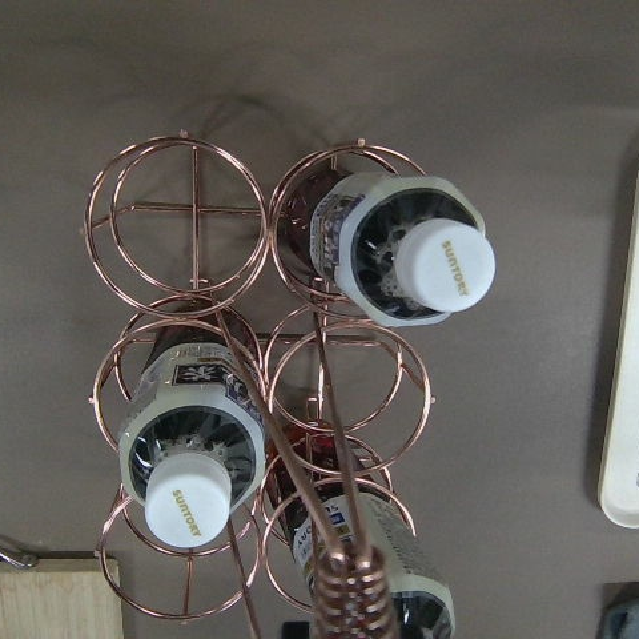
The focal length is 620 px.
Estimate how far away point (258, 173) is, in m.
0.400
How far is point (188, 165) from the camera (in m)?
0.395
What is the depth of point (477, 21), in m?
0.381
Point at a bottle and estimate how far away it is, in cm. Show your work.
Location: (192, 438)
Edges: (128, 414), (264, 467)
Span in the image = √((264 - 128)² + (467 - 414)²) = 146 px
Physical span ≈ 6.4 cm
Distance = focal length × physical span / span in the image = 620 × 6.4 / 146 = 27.2 cm
